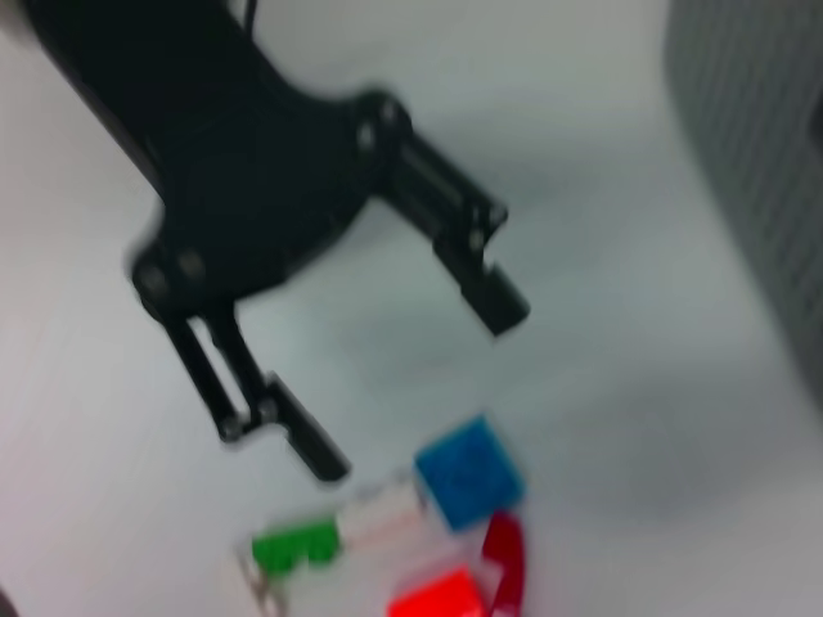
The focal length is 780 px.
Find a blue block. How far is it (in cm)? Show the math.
Location: (470, 472)
Endpoints: (446, 435), (492, 512)
Apparent span = sqrt((492 - 446)**2 + (512 - 435)**2) = 90 px
True span ~ 3.3 cm
Distance = focal length * true span / apparent span = 780 * 3.3 / 90 = 28.6 cm
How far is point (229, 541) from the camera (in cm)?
30.4
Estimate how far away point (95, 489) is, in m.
0.321
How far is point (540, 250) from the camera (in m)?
0.333
